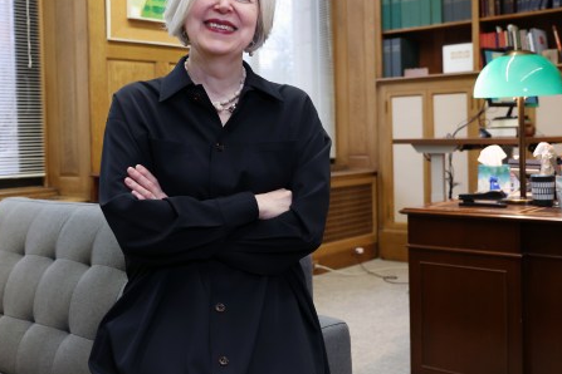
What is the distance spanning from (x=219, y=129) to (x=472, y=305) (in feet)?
5.09

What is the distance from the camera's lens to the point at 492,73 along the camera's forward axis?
2598 mm

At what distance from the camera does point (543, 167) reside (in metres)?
2.66

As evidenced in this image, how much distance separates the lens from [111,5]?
12.8 ft

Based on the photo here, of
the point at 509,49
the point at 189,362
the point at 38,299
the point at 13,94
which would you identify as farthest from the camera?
the point at 13,94

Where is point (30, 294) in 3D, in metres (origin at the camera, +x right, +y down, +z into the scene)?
(-0.69, 0.29, 1.86)

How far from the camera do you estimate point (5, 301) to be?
1.94m

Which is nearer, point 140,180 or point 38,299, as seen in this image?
point 140,180

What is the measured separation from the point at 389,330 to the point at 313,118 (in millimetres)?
2432

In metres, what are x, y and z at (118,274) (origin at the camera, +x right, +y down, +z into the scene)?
(-0.39, 0.21, 1.63)

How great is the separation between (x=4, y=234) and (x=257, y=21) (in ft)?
3.74

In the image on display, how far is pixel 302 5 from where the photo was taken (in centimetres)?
548

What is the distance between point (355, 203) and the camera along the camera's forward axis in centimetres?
547

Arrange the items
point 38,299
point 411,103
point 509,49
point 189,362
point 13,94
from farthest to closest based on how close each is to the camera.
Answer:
point 411,103, point 13,94, point 509,49, point 38,299, point 189,362

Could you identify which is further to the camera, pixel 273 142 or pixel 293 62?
pixel 293 62

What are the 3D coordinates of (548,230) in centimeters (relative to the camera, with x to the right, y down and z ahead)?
(97, 16, 241)

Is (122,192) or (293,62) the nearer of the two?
(122,192)

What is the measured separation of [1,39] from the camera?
3.81 metres

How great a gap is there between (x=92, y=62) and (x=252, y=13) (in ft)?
8.79

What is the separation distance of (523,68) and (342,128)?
3356mm

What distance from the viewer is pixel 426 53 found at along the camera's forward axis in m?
5.65

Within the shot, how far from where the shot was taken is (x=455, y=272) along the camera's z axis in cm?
259

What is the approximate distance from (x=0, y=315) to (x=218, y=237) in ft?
3.29
